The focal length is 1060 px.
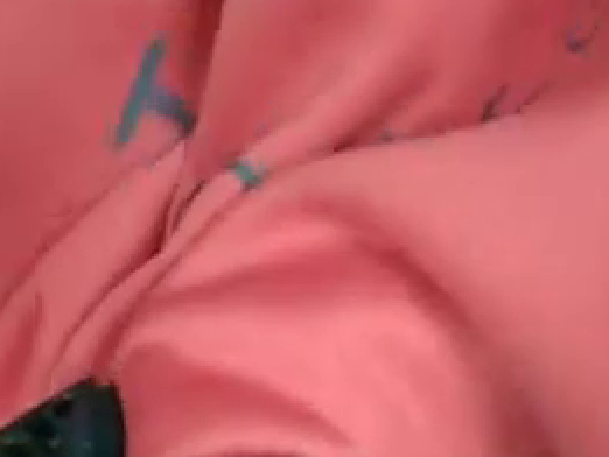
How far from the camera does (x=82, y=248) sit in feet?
0.472

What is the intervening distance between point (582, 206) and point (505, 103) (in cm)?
1.6

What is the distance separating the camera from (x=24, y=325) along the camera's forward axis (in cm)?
14.7

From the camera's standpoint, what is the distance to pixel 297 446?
0.404 ft

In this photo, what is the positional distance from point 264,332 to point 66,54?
4.3 cm

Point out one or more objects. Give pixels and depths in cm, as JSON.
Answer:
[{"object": "red shirt", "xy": [409, 82], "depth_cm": 13.5}]

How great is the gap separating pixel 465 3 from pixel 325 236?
0.033 meters

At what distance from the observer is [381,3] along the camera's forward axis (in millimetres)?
128

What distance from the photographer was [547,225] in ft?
0.447

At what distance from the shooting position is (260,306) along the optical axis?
13.3 centimetres

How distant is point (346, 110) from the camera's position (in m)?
0.134

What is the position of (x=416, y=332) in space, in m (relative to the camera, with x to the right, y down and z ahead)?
(0.014, 0.013, 0.138)

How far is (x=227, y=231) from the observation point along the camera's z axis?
136 mm

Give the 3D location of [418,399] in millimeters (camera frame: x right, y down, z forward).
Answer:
(15, 22, 139)
